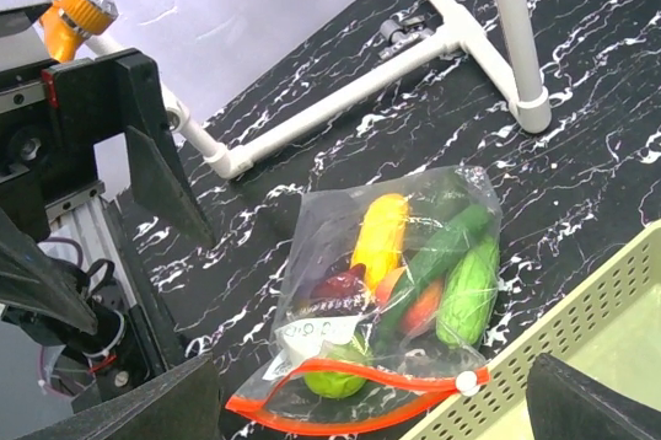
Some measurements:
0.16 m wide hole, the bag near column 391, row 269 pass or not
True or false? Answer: False
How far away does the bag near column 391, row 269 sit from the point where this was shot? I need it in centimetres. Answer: 49.4 cm
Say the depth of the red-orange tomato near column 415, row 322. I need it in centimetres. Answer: 44.9 cm
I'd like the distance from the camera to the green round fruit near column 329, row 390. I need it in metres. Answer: 0.472 m
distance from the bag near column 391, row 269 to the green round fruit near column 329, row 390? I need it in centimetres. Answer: 12.3 cm
